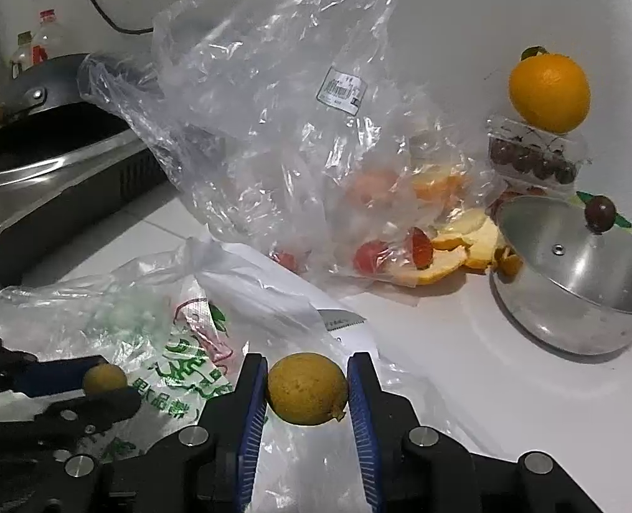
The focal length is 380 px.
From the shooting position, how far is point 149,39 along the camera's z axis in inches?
21.20

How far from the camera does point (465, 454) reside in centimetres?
6.7

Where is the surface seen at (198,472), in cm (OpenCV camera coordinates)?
(-2.4, 4.4, 6.6)

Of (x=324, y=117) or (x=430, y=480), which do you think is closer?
(x=430, y=480)

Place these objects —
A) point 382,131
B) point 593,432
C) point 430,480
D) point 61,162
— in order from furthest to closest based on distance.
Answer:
point 61,162
point 382,131
point 593,432
point 430,480

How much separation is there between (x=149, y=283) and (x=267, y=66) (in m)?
0.171

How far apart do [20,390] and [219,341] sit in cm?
12.3

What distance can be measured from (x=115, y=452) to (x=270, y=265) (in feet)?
0.479

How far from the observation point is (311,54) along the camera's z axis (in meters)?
0.250

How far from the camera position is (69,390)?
0.162 metres

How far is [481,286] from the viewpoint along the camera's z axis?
1.023 ft

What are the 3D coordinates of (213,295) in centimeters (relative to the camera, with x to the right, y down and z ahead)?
(-6.0, 2.2, 21.9)

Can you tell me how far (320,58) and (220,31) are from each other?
7.5 centimetres

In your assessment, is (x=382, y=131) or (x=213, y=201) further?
(x=213, y=201)

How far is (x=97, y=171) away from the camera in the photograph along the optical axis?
0.992ft

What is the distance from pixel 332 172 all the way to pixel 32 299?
238 millimetres

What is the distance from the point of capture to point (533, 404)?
0.212m

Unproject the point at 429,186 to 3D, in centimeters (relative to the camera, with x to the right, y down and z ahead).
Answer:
(10.7, -6.6, 34.5)

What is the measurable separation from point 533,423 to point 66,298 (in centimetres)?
33.2

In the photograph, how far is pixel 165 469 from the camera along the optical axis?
6.2 cm

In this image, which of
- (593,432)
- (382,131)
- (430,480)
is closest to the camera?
(430,480)

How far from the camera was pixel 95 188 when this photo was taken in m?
0.324

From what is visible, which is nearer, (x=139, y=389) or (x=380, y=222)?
(x=139, y=389)
